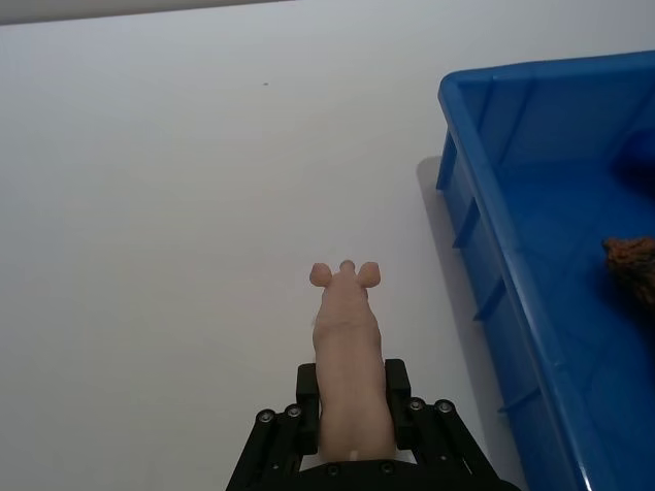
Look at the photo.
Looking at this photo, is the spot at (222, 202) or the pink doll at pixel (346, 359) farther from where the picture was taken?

spot at (222, 202)

